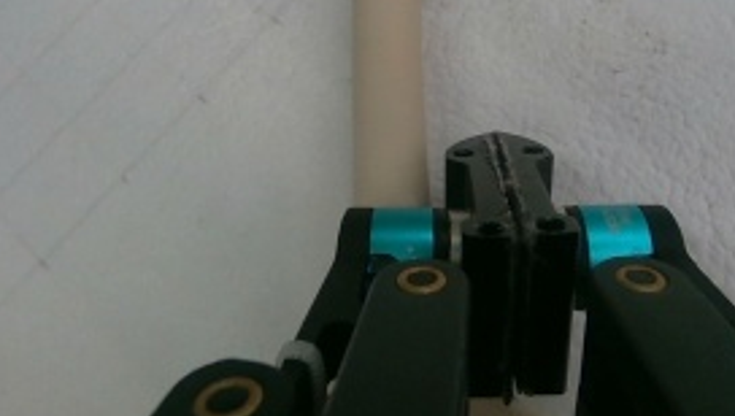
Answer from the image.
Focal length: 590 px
Estimate the distance from the camera to the point at x=241, y=217.
123 mm
Estimate the distance from the camera to the point at x=528, y=293.
74 mm
Estimate the distance from the camera to the point at x=104, y=355.
125 mm
